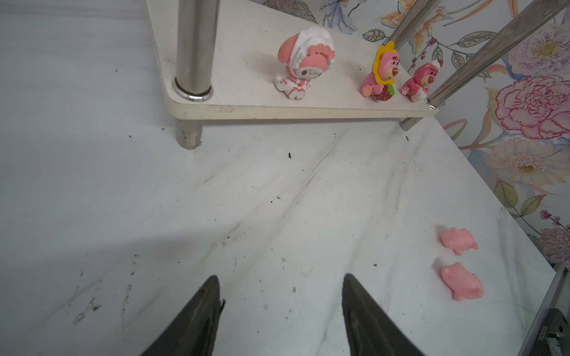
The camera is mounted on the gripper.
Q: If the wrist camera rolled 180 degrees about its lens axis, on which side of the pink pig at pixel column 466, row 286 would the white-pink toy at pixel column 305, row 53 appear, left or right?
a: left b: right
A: b
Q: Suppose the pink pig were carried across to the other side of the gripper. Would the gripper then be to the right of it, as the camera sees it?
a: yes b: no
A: a
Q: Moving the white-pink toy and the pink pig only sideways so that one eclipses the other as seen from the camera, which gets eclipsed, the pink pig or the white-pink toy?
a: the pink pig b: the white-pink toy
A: a
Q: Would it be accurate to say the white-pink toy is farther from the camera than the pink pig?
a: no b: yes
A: a
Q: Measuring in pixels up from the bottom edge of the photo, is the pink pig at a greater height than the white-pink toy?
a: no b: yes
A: a
